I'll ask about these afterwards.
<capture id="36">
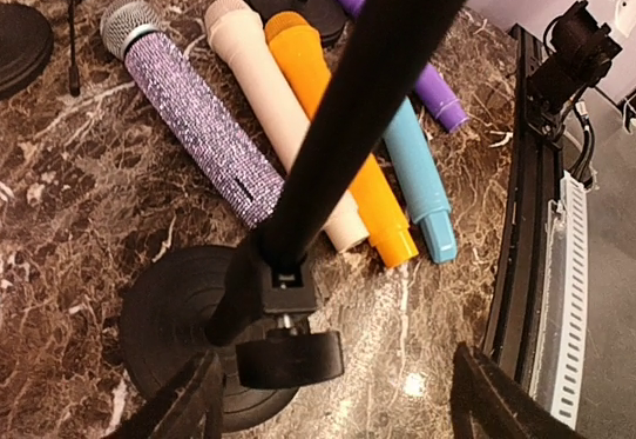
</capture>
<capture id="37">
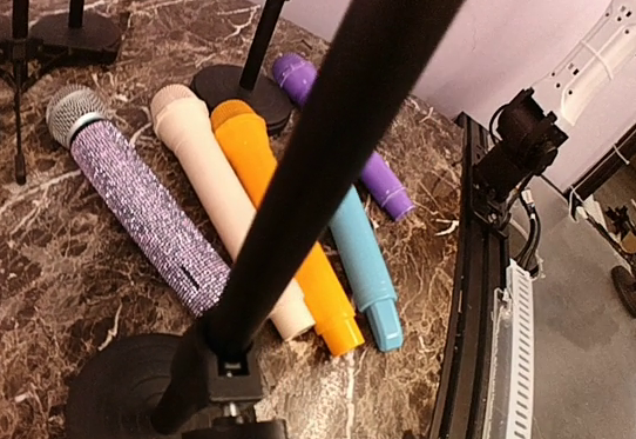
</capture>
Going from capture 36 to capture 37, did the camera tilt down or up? up
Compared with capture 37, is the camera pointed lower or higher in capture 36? lower
